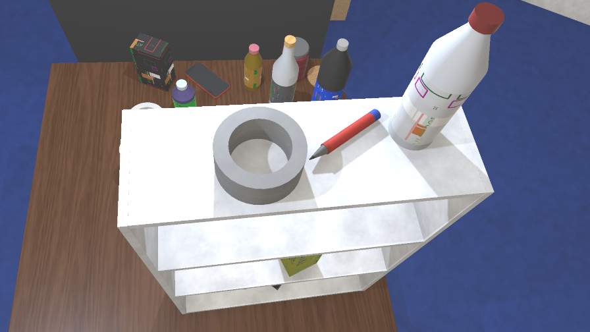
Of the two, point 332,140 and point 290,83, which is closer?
point 332,140

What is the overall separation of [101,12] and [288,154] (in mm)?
1240

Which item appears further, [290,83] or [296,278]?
[290,83]

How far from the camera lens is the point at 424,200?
1.844ft

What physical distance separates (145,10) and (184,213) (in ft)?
3.958

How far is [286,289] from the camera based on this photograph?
111.6 cm

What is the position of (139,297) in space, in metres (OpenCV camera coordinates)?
(-0.390, 0.330, 1.074)

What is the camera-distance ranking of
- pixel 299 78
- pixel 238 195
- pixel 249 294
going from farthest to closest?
1. pixel 299 78
2. pixel 249 294
3. pixel 238 195

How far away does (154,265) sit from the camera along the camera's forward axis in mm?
650

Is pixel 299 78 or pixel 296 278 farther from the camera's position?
pixel 299 78

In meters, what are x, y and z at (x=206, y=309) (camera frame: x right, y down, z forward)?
(-0.222, 0.360, 1.069)

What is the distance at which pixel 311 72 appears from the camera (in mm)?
1469

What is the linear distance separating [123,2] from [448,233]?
73.90 inches

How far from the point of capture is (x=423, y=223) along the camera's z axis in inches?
29.72

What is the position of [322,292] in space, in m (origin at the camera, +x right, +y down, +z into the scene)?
(0.072, 0.333, 1.123)

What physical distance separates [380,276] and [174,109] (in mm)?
651

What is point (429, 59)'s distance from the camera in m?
0.469

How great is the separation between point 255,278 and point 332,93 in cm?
60.3

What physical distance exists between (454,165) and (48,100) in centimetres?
122.1

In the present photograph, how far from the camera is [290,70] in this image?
1198 mm

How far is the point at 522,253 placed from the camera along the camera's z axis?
229.2 centimetres

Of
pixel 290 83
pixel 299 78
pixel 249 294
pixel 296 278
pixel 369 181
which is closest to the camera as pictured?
pixel 369 181

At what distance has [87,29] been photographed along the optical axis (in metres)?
1.523
